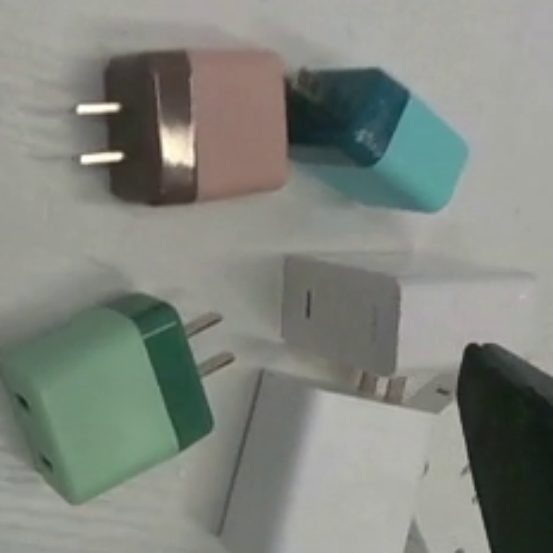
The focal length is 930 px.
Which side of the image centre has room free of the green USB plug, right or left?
right
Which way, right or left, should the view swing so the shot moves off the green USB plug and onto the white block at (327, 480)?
right
